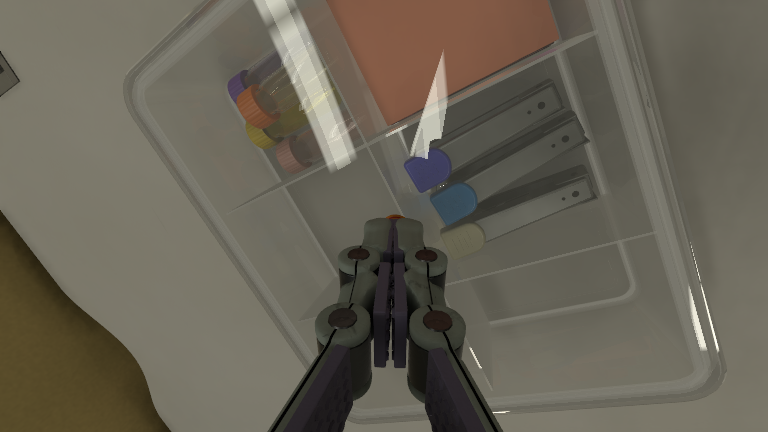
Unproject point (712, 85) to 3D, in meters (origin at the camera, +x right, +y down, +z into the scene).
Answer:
(0.152, -0.061, 0.159)

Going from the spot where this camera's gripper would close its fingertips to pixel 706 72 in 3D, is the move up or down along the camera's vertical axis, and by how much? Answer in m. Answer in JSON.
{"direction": "up", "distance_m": 0.084}

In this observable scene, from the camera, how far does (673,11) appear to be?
153mm

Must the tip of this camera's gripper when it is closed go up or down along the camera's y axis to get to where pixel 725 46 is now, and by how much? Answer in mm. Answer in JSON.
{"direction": "up", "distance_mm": 93}

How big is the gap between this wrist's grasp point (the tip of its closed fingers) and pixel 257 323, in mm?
240

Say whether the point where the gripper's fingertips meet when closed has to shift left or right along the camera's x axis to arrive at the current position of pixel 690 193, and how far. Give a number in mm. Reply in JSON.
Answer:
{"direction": "right", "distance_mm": 157}

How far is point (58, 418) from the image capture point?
395mm

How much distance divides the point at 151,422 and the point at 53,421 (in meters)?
0.116

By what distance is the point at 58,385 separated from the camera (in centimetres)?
40.1

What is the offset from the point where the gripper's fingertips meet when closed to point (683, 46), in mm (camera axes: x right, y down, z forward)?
(133, -95, 18)

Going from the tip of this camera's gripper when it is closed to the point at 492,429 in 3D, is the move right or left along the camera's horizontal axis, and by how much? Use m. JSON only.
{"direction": "right", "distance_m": 0.017}

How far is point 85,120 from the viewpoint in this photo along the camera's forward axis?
0.923ft

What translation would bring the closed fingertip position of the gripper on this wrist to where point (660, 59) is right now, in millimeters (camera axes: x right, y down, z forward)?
(126, -91, 22)

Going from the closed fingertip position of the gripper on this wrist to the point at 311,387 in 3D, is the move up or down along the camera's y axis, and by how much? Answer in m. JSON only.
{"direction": "down", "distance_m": 0.019}

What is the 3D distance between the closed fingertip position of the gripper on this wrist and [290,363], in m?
0.254

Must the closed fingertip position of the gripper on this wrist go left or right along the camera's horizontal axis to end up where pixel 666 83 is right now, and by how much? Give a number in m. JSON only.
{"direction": "right", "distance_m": 0.131}

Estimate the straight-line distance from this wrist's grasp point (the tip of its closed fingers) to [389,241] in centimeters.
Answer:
1.2

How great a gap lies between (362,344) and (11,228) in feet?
1.708

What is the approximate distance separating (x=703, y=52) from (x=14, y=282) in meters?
0.625

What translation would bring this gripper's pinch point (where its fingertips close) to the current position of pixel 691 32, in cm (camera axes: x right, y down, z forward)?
(13.4, -10.0, 1.5)
